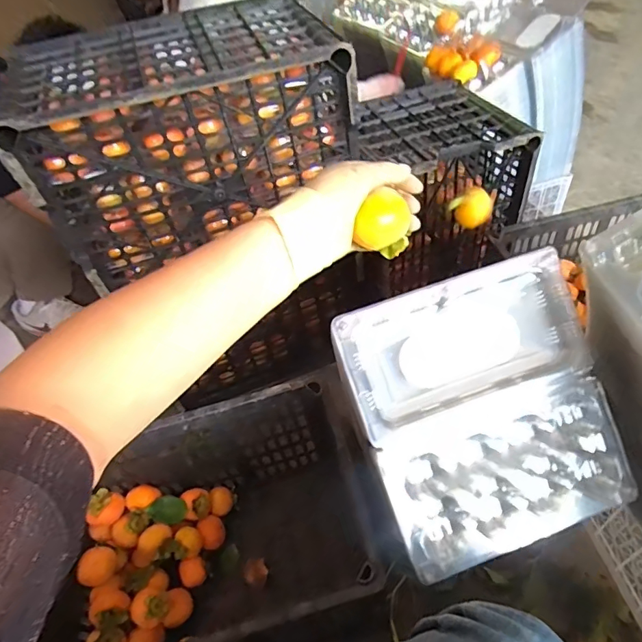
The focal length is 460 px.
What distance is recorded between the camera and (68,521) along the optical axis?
0.239 metres

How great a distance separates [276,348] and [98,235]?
47.1cm

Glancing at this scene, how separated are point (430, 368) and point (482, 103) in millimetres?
749

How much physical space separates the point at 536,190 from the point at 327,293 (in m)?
0.808

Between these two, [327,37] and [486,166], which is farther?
[486,166]

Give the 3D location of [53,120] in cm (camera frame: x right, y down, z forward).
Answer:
(-34.5, -25.7, 66.6)

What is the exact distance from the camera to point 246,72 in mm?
674

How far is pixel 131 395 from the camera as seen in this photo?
11.96 inches

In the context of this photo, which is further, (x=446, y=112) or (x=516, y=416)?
(x=446, y=112)

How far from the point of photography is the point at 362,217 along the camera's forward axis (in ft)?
1.239

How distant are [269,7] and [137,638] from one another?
109.7 centimetres

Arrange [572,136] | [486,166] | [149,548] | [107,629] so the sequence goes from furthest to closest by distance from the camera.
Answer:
1. [572,136]
2. [486,166]
3. [149,548]
4. [107,629]

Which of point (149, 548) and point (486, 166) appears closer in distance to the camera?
point (149, 548)

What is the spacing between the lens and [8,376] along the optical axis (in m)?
0.279

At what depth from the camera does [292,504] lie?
0.914 m

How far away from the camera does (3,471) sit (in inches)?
8.68

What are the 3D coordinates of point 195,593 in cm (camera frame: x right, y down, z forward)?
(-22.8, 50.1, 82.9)

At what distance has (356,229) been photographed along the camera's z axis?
0.380 meters

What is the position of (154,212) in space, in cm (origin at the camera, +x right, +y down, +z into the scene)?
(-27.1, -17.5, 81.2)

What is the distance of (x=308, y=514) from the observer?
894 millimetres

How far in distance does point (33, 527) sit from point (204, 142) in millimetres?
646

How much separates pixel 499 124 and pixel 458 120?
0.083 metres

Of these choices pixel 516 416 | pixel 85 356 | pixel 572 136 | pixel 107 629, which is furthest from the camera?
pixel 572 136
